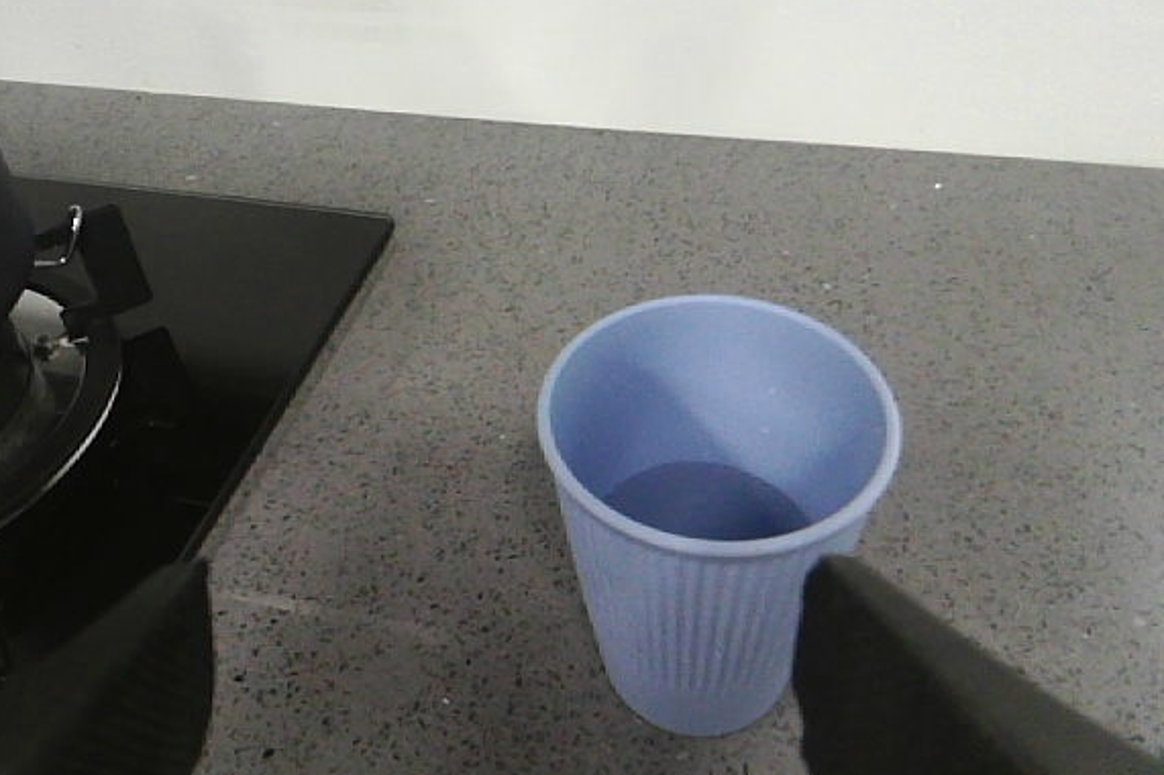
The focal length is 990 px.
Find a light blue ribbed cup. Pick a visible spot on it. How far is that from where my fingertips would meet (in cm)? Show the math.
Where the fingertips would meet: at (525, 631), depth ≈ 11.7 cm
Light blue ribbed cup: at (712, 382), depth ≈ 27.7 cm
Forward = object depth - fingertip depth = 27.7 - 11.7 = 16.0 cm
Right of the fingertips ≈ 5.3 cm
Down from the fingertips ≈ -2.6 cm
Distance = √(forward² + right² + down²) = √(16.0² + 5.3² + (-2.6)²) = 17.1 cm
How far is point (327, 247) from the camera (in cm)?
45.8
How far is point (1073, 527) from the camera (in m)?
0.328
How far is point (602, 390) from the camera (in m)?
0.266
